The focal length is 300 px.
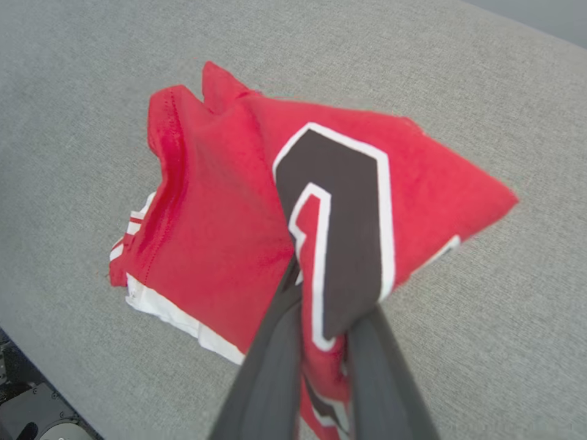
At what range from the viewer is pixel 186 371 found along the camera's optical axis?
0.702 feet

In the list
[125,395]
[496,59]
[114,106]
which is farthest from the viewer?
[114,106]

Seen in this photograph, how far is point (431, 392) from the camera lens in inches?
7.13

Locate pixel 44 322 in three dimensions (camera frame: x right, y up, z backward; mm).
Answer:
(-203, -83, -250)

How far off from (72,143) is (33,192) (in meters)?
0.06

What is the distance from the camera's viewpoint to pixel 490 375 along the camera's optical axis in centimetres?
17.8

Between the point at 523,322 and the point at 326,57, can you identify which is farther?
the point at 326,57

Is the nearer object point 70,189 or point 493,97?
point 493,97

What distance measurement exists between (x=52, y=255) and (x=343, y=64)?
0.972 ft

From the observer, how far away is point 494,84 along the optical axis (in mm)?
241

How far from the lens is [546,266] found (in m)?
0.19

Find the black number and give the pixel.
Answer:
(345, 233)

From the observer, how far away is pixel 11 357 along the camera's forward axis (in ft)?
1.47

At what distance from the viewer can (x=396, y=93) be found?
0.24 m

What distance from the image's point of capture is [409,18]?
10.98 inches

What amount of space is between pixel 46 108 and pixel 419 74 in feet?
1.15

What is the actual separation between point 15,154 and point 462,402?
423 mm

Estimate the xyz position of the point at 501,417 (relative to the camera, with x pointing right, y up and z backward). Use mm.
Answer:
(126, -121, -171)
